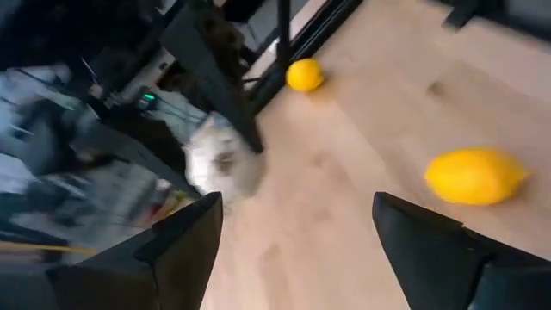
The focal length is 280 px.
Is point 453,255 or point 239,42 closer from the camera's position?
point 453,255

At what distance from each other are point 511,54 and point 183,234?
0.358 metres

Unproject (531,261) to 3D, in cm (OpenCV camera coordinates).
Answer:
(5.2, 2.1, 5.7)

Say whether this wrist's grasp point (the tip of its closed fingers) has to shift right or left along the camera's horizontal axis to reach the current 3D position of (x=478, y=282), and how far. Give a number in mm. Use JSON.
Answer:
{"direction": "right", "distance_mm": 34}

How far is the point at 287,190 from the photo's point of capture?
1.453 ft

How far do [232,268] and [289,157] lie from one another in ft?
0.680

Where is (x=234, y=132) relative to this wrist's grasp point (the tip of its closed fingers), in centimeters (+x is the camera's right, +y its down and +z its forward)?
(-3.4, -3.3, 4.6)

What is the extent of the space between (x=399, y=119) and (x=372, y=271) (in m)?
0.184

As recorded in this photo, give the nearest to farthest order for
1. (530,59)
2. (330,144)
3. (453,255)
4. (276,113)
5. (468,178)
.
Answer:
(453,255)
(468,178)
(530,59)
(330,144)
(276,113)

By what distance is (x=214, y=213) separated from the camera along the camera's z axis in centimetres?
9.3

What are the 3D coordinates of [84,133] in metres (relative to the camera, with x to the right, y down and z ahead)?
(-0.112, -0.015, 0.161)

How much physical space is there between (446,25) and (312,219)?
0.304 m

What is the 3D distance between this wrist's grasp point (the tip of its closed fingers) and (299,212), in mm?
302

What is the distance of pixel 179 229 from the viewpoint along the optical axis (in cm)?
7.3

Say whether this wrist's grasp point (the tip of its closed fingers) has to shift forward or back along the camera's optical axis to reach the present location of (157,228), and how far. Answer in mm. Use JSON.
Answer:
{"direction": "back", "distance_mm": 35}

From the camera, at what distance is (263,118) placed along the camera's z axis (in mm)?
589

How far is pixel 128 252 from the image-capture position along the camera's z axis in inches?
2.43

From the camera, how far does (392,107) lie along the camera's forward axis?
0.362 meters

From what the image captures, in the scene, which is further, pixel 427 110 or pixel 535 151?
pixel 427 110

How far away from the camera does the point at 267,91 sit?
0.577 metres

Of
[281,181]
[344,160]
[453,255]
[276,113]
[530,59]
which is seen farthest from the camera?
[276,113]

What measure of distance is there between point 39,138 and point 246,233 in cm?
34.8

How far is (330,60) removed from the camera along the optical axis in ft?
1.645

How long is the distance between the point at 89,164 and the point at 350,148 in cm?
30.1

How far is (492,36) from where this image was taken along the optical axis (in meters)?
0.303

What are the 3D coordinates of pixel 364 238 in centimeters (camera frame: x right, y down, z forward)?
(9.9, 9.1, 31.6)

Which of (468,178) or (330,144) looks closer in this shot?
(468,178)
